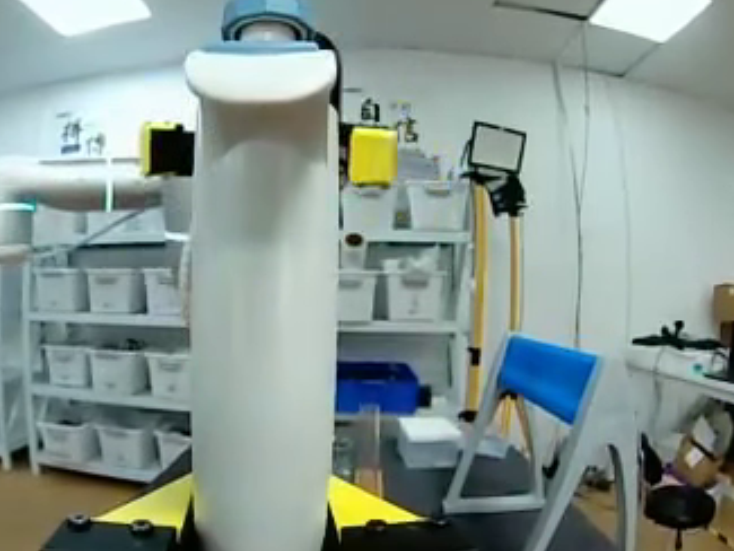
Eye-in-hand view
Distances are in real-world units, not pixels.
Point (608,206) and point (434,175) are 1.2 metres apart.
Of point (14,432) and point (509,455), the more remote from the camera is point (14,432).
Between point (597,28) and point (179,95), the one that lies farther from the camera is point (179,95).
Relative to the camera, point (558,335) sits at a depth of 2.8 metres.
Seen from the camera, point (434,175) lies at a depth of 2.8 metres.
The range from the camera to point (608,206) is 2.8 metres.
